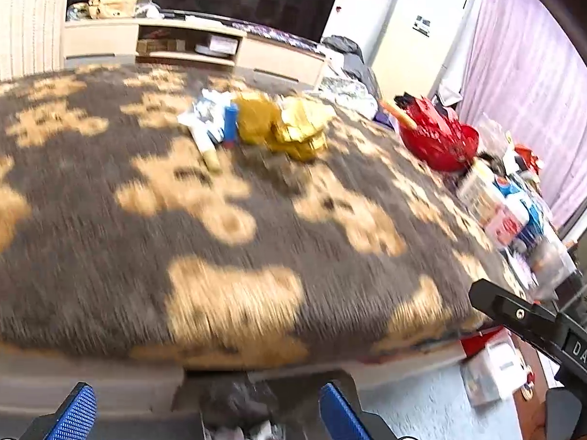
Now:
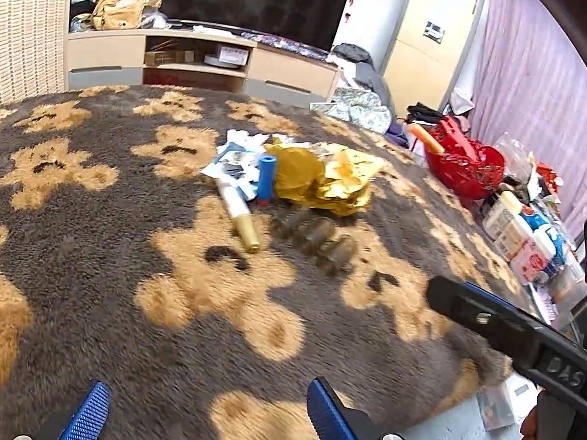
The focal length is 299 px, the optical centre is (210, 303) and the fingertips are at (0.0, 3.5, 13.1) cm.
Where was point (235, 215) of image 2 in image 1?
[203, 150]
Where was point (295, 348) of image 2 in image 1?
[247, 234]
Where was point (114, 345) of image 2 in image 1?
[94, 225]
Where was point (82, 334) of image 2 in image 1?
[69, 219]
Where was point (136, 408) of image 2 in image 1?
[106, 266]
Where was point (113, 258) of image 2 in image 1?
[99, 173]
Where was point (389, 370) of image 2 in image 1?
[340, 265]
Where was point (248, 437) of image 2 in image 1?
[200, 291]
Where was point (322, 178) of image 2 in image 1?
[279, 123]
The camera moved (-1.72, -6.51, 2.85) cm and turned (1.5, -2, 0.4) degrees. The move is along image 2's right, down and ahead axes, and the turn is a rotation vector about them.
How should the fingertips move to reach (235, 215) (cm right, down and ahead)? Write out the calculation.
Match in image 1: (203, 150)
Lens distortion: too large to triangulate
Depth by eye ≈ 21.2 cm
Right of the camera ≈ 1.8 cm
Down from the camera ≈ -6.5 cm
From the fingertips = (right, down, depth) - fingertips = (1.8, -6.5, 21.2) - (0.0, 3.5, 13.1) = (1.8, -10.0, 8.1) cm
Between the fingers? no
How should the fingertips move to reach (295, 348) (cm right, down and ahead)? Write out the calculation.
Match in image 1: (247, 234)
Lens distortion: small
Corrected for the turn = (247, 234) rotated by (-1.5, 2, -0.4) degrees = (257, 242)
Disparity in y = 242 - 348 = -106 px
Pixels from centre = 242 - 303 = -61 px
Depth = (focal length · move down - pixels from centre · move ahead) / disparity = (299 · (-6.51) - (-61) · 2.85) / (-106) = (-1946.49 - (-173.85)) / (-106) = -1772.64 / (-106) = 16.7 cm
Right of the camera ≈ 5.0 cm
Down from the camera ≈ 2.6 cm
From the fingertips = (right, down, depth) - fingertips = (5.0, 2.6, 16.7) - (0.0, 3.5, 13.1) = (5.0, -0.9, 3.6) cm
Between the fingers? no
